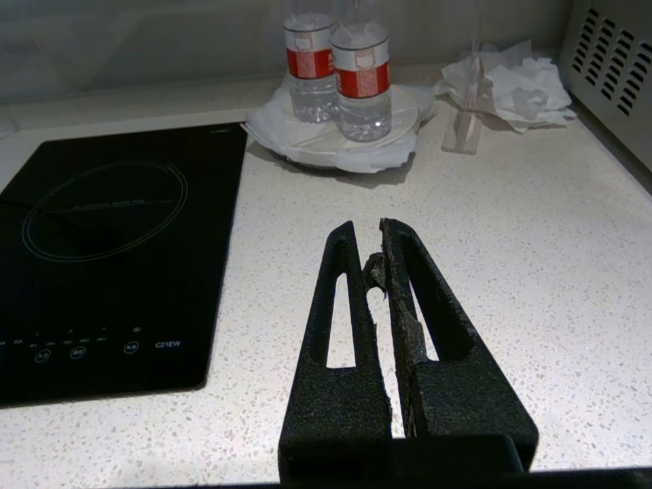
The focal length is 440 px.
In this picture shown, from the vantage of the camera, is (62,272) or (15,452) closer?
(15,452)

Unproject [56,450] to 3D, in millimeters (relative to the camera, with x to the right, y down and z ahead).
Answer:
(-193, 148, 317)

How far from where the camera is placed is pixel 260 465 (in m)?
0.29

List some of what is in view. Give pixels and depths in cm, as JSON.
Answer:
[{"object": "hob", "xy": [76, 258], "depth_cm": 46.2}]

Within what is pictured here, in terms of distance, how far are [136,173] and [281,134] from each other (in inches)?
7.65

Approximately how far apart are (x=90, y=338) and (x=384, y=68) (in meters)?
0.40

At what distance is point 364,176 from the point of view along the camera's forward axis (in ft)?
1.72

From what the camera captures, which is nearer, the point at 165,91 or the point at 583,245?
the point at 583,245

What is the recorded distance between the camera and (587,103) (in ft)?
1.80

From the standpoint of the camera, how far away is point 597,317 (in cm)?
35.1

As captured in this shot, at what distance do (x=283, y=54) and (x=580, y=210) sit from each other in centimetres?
46.1

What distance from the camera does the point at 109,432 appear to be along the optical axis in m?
0.32

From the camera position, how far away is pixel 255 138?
21.80 inches

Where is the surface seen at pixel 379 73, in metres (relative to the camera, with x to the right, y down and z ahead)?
(0.058, -0.187, 0.473)

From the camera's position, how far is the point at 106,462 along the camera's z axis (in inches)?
12.11

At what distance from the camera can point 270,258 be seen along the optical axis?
437 mm

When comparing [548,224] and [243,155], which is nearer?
[548,224]

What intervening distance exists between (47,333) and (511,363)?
0.39m
